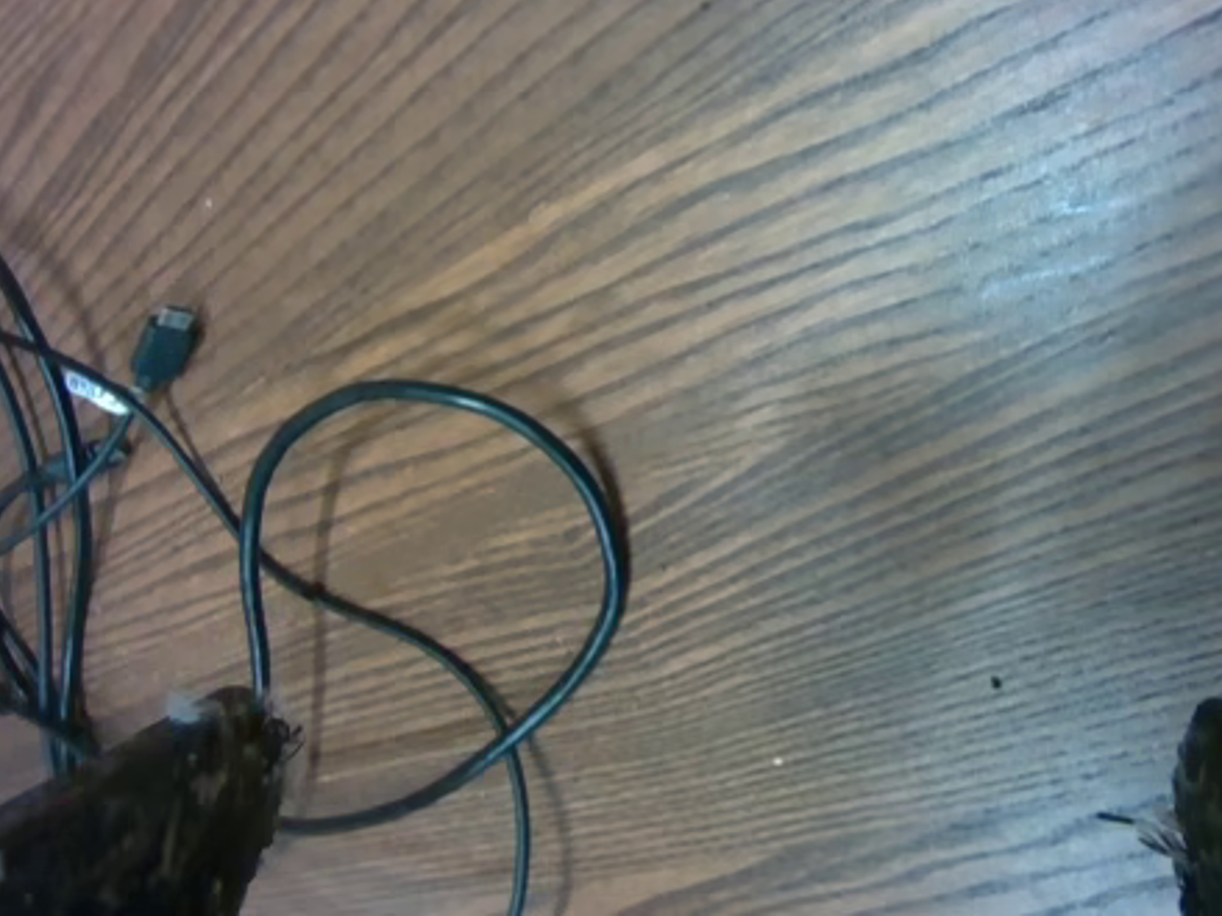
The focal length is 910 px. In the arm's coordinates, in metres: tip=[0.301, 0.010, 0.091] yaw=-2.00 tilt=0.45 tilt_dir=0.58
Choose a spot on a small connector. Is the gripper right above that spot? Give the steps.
Small connector: at (173, 332)
Spot straight below the gripper: (932, 492)
Gap right in the image ≈ -0.226 m
Gap up in the image ≈ 0.022 m
Image right, in the arm's axes = (cos(yaw), sin(yaw)) = (cos(-2.00), sin(-2.00)) = (-0.416, -0.909)
Image up, in the arm's axes = (-sin(yaw), cos(yaw)) = (0.909, -0.416)
Move = gap right × image right + gap up × image up = -0.226 × (-0.416, -0.909) + 0.022 × (0.909, -0.416) = (0.114, 0.196) m
New position = tip + move = (0.301, 0.010) + (0.114, 0.196) = (0.415, 0.206) m
Distance to move = √(0.114² + 0.196²) = 0.227 m
Lined up (within 0.02 m)? 0.227 ≥ 0.02, so no
